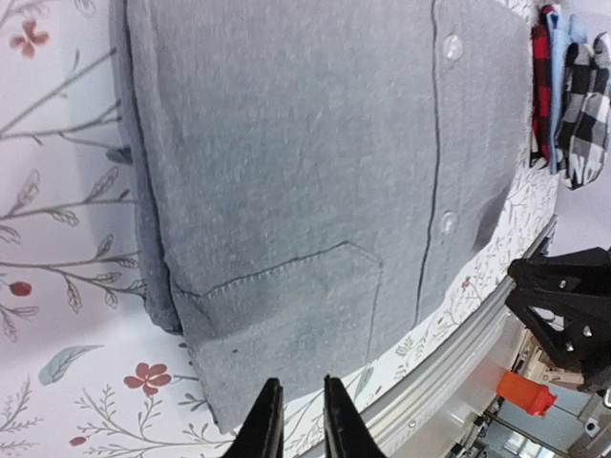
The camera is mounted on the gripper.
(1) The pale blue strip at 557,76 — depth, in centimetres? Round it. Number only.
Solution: 29
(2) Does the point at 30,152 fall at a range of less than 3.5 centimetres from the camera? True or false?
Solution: False
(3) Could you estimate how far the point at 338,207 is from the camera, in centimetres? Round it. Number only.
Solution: 12
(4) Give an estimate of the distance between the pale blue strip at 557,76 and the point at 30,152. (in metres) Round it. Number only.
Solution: 0.48
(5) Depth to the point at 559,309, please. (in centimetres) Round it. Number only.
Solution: 16
